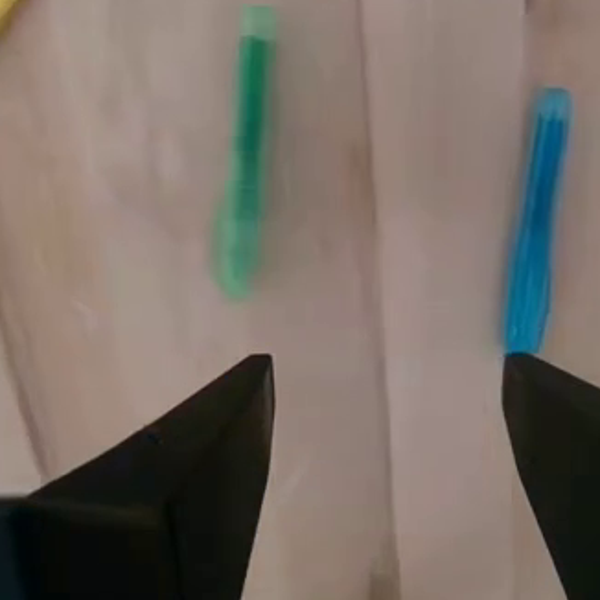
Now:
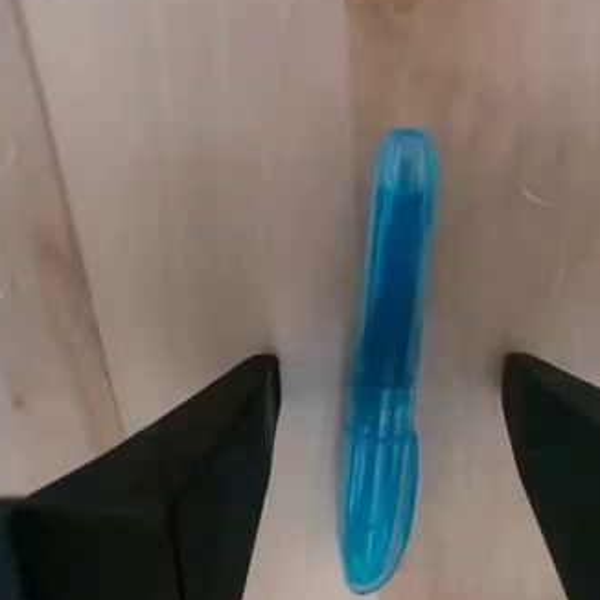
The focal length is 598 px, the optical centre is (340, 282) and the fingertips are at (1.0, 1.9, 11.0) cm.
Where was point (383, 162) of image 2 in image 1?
[542, 104]
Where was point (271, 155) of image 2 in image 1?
[480, 102]
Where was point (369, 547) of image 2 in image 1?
[524, 317]
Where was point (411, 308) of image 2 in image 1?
[554, 182]
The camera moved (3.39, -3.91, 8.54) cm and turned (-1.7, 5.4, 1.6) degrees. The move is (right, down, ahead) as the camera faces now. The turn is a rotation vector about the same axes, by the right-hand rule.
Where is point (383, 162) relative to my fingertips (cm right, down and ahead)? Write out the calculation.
Match in image 1: (542, 104)
Lens distortion: small
With the camera's turn undone = (542, 104) rotated by (1.7, -5.4, -1.6) degrees = (477, 85)
Parallax in x = 477 - 383 = 94 px
Pixels from centre = 477 - 340 = 137 px
Depth = (focal length × move right - pixels from centre × move ahead) / parallax = (598 × 3.39 - 137 × 8.54) / 94 = (2027.22 - 1169.98) / 94 = 857.24 / 94 = 9.1 cm
Right of the camera = (x - centre x) × depth / focal length = (383 - 340) × 9.1 / 598 = 0.7 cm
Down from the camera = (y - centre y) × depth / focal length = (162 - 282) × 9.1 / 598 = -1.8 cm
From the fingertips = (right, down, depth) - fingertips = (0.7, -1.8, 9.1) - (1.0, 1.9, 11.0) = (-0.3, -3.7, -1.9) cm
If I closed now, would that point be between the fingertips? no
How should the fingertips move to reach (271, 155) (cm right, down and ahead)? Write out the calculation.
Match in image 1: (480, 102)
Lens distortion: small
With the camera's turn undone = (480, 102) rotated by (1.7, -5.4, -1.6) degrees = (417, 83)
Parallax in x = 417 - 271 = 146 px
Pixels from centre = 417 - 340 = 77 px
Depth = (focal length × move right - pixels from centre × move ahead) / parallax = (598 × 3.39 - 77 × 8.54) / 146 = (2027.22 - 657.58) / 146 = 1369.64 / 146 = 9.4 cm
Right of the camera = (x - centre x) × depth / focal length = (271 - 340) × 9.4 / 598 = -1.1 cm
Down from the camera = (y - centre y) × depth / focal length = (155 - 282) × 9.4 / 598 = -2.0 cm
From the fingertips = (right, down, depth) - fingertips = (-1.1, -2.0, 9.4) - (1.0, 1.9, 11.0) = (-2.1, -3.9, -1.6) cm
If I closed now, would that point be between the fingertips? no
